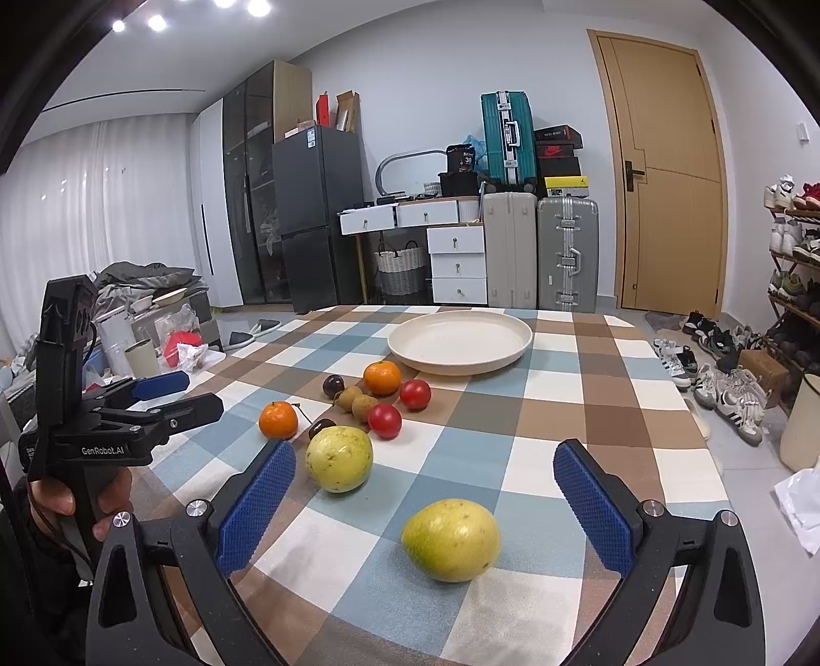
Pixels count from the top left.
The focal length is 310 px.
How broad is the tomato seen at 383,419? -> 0.031 m.
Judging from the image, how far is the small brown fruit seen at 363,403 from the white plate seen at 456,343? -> 0.200 m.
